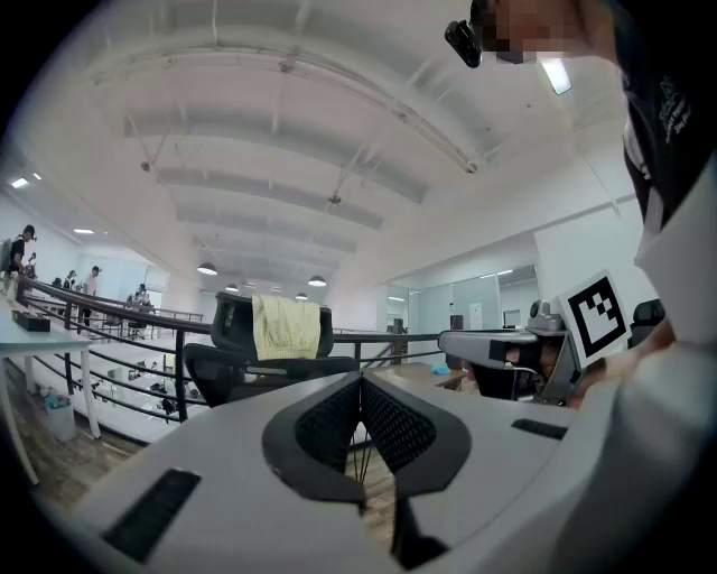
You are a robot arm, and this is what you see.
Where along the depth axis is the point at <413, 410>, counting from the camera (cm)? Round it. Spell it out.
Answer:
six centimetres
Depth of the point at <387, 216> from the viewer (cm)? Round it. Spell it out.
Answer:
three hundred sixty-seven centimetres
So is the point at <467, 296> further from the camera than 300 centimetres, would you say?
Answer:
yes
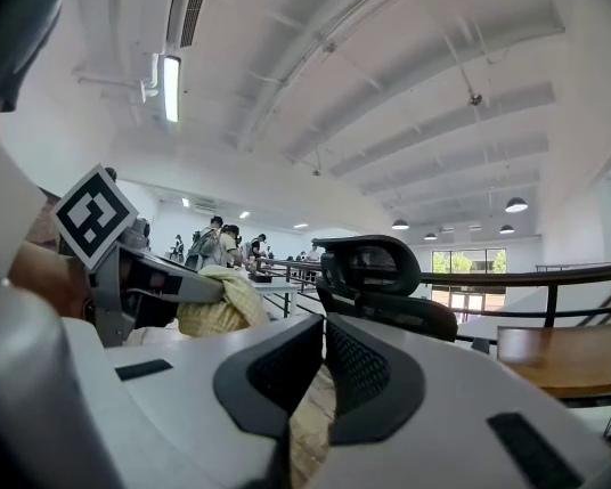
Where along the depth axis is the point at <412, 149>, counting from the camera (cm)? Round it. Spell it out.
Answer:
two hundred eighty-six centimetres
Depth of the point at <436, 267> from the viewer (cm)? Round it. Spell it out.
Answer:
four hundred ninety-eight centimetres
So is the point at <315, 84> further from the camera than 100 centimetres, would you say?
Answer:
yes
